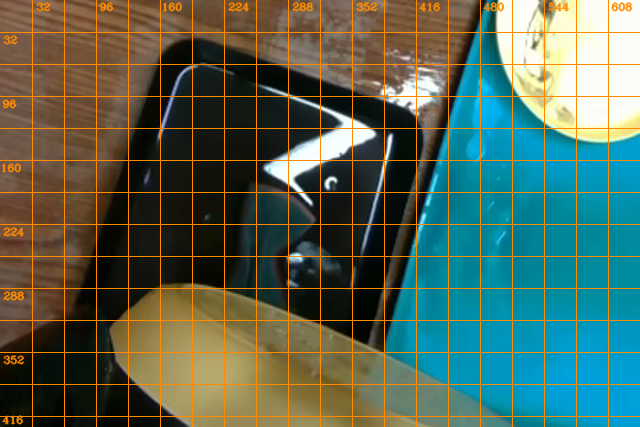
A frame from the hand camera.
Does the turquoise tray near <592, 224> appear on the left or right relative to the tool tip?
Right.
